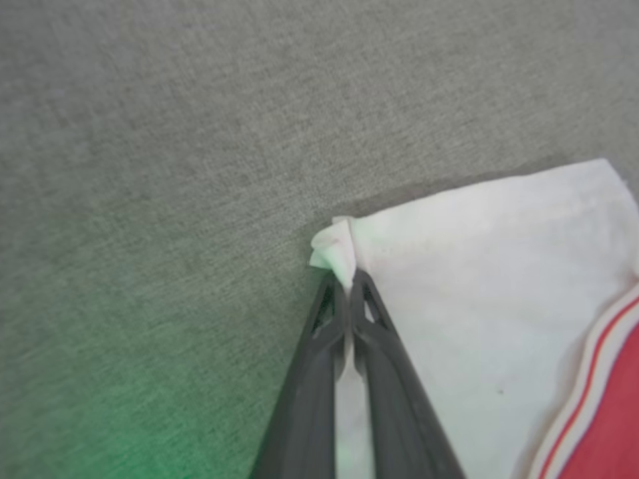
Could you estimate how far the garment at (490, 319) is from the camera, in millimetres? 124mm
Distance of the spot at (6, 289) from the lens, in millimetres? 95mm
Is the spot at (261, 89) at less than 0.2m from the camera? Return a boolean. true
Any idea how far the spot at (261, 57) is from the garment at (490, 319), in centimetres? 13.0cm
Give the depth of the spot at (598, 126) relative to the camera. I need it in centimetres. 17.0cm
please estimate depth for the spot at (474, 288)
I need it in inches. 4.9in
